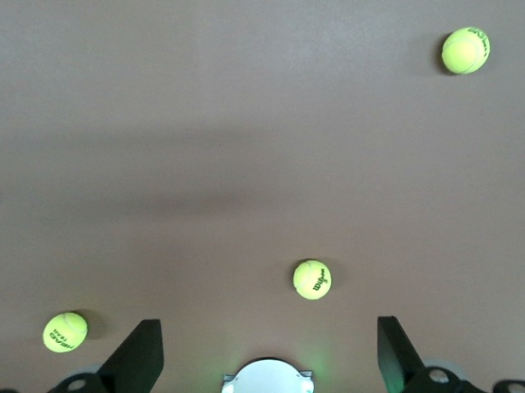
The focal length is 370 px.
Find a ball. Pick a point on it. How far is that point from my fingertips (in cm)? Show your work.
Where the fingertips would meet: at (270, 322), depth ≈ 16.4 cm
Ball: at (465, 51), depth ≈ 54.0 cm
Ahead = object depth − fingertip depth = 54.0 − 16.4 = 37.6 cm
Right of the fingertips ≈ 26.5 cm
Down from the fingertips ≈ -26.5 cm
Total distance = √(ahead² + right² + down²) = √(37.6² + 26.5² + (-26.5)²) = 53.1 cm
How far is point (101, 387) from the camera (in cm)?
10.3
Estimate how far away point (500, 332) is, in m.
0.767
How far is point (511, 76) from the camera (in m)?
0.609
